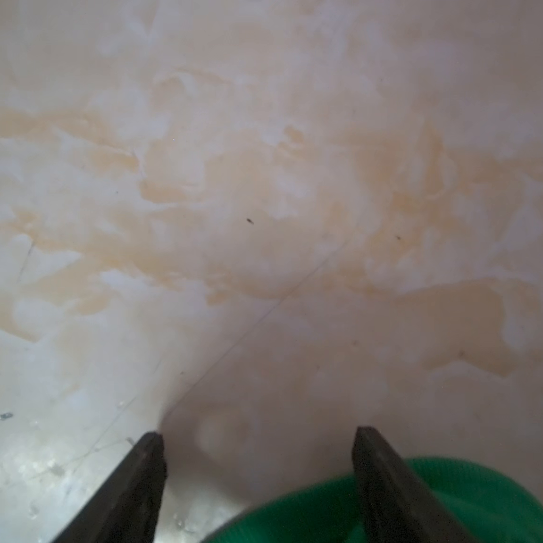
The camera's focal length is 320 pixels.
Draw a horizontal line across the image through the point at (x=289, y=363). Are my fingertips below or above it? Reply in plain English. In the image, the fingertips are below the point at (x=289, y=363).
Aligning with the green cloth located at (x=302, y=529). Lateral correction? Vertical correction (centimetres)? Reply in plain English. Move 1.4 cm to the right and 1.9 cm down to align with the green cloth.
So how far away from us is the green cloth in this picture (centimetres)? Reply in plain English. It's 9.5 cm away.
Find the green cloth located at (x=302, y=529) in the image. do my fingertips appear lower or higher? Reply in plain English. The fingertips are higher in the image.
